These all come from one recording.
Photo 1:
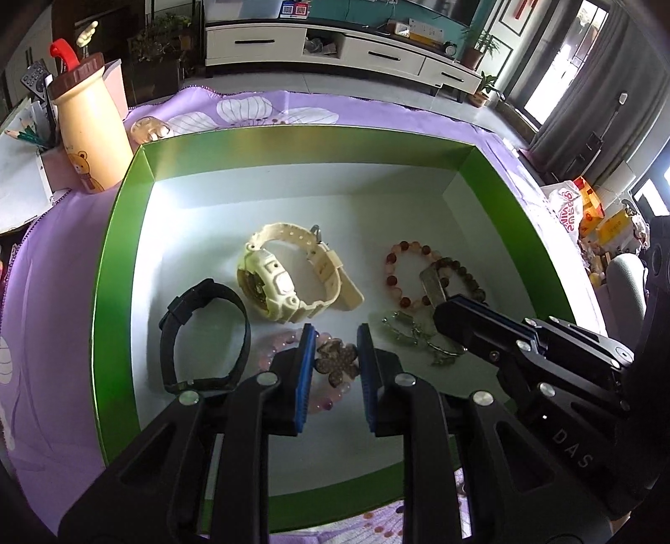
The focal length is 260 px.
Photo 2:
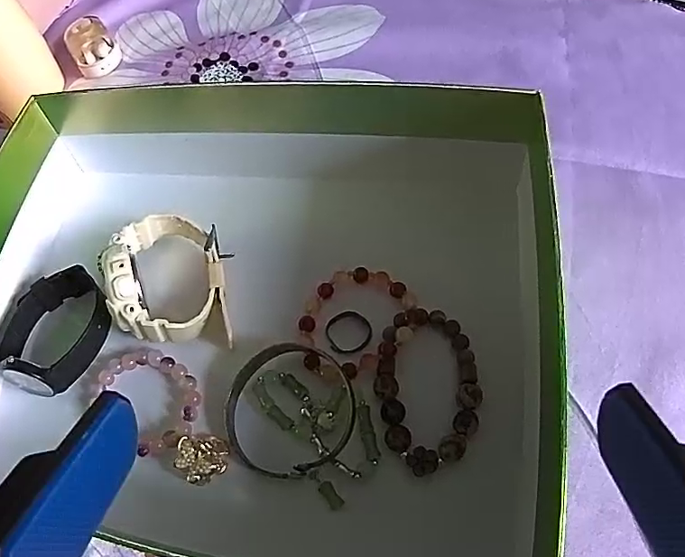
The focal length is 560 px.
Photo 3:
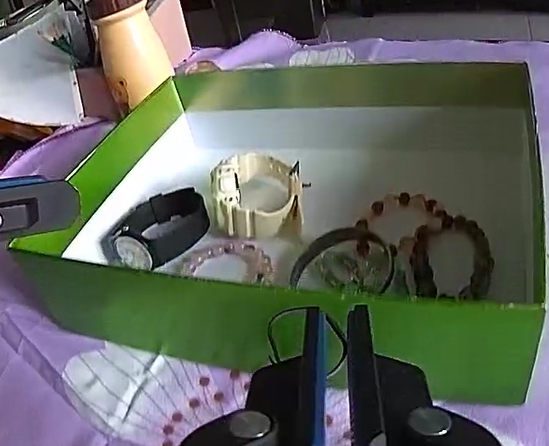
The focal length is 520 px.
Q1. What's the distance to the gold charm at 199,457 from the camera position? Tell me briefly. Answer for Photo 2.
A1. 229mm from the camera.

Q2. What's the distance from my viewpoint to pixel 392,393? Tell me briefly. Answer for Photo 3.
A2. I'd say 90mm.

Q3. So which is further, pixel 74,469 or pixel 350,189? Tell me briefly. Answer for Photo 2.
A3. Pixel 350,189 sits farther back.

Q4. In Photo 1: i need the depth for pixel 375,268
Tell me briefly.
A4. Approximately 192mm.

